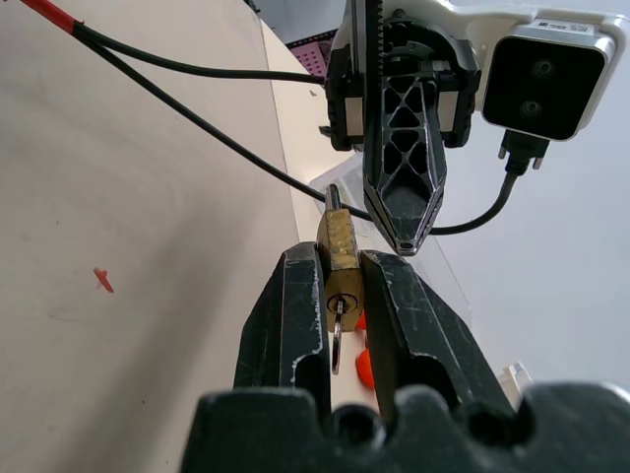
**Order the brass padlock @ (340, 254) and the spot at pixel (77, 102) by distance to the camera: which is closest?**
the brass padlock @ (340, 254)

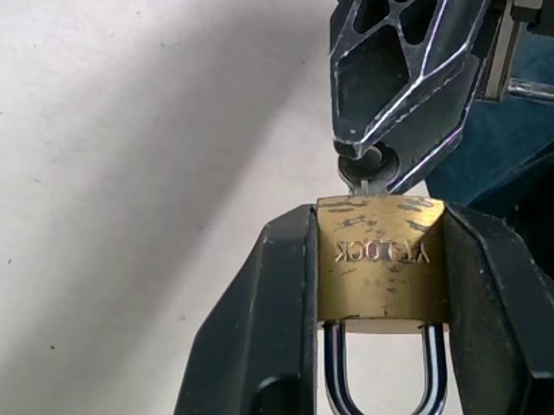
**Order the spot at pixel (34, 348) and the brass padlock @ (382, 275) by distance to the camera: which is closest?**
the brass padlock @ (382, 275)

